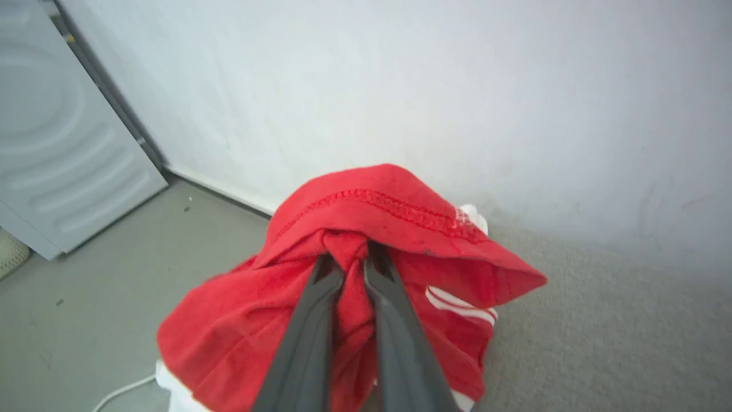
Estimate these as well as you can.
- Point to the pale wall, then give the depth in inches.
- column 457, row 86, 12.3 inches
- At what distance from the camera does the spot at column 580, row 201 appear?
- ~12.3 inches.
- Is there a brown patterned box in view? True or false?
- False.
